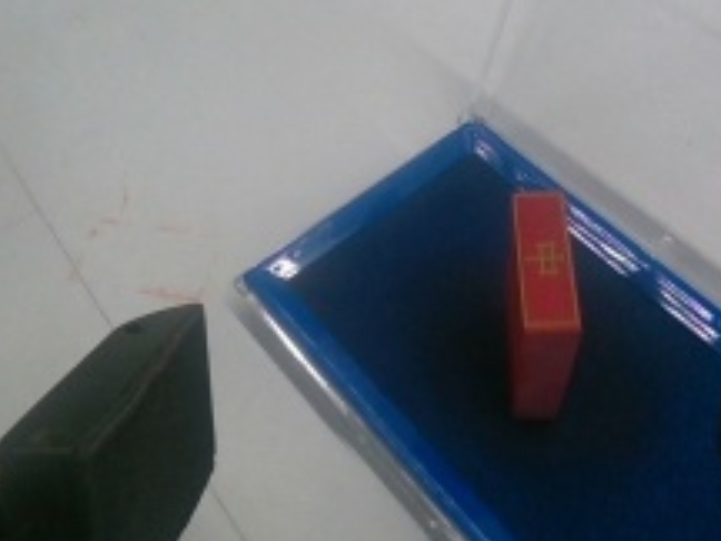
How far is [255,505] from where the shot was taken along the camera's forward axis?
17.5cm

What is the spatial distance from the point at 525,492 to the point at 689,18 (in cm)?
18.5

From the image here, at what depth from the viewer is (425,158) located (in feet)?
0.681

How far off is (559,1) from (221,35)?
0.406 ft

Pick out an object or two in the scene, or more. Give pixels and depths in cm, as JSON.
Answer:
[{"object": "blue tray", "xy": [365, 282], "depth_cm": 18.8}, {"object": "red block", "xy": [545, 305], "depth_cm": 13.0}]

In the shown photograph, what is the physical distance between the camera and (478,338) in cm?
17.5

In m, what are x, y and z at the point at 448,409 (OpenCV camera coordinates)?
(0.021, 0.032, 0.166)

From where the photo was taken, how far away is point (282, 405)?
0.189 metres

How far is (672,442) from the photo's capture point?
0.155 metres

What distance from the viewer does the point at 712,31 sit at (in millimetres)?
245

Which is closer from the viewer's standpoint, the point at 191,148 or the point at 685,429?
the point at 685,429

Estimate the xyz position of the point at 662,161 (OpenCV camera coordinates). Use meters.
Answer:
(0.092, -0.033, 0.217)

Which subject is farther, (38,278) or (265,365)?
(38,278)

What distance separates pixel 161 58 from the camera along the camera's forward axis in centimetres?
27.1

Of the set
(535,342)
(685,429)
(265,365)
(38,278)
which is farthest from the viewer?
(38,278)

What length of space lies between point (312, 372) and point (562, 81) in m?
0.133

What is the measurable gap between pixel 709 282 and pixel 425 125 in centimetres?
10.0

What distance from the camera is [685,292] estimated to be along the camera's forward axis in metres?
0.172
